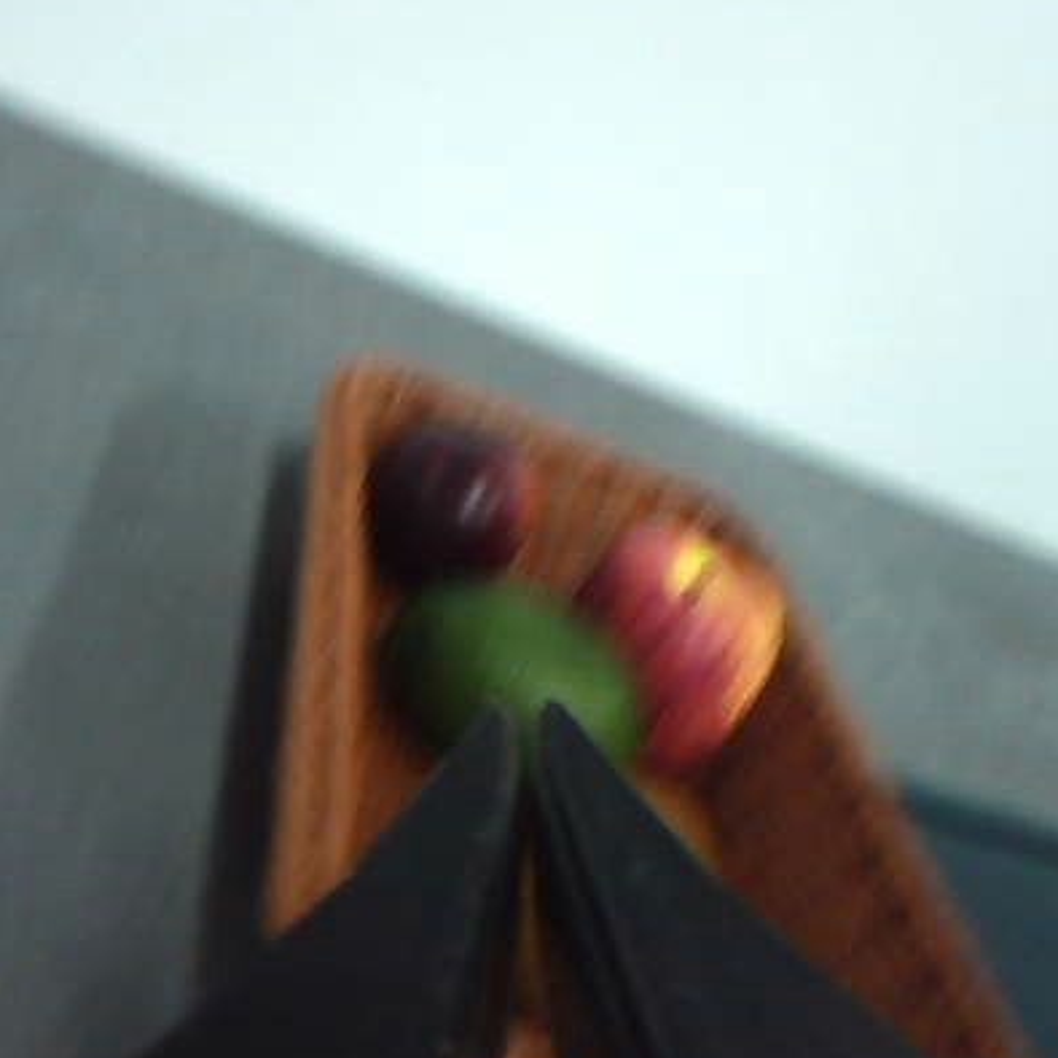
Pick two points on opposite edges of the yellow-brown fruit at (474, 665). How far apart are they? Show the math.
Physical span ≈ 7.4 cm
Edges: (388, 658), (632, 679)
Span in pixels = √((632 − 388)² + (679 − 658)²) = 245 px
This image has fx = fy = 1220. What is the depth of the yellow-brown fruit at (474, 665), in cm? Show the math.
Distance = focal length × physical span ÷ span in pixels = 1220 × 7.4 ÷ 245 = 36.8 cm
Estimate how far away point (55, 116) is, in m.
0.683
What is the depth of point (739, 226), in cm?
76.8
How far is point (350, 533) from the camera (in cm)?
36.0
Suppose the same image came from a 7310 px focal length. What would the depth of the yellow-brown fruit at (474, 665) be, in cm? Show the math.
Distance = focal length × physical span ÷ span in pixels = 7310 × 7.4 ÷ 245 = 220.8 cm
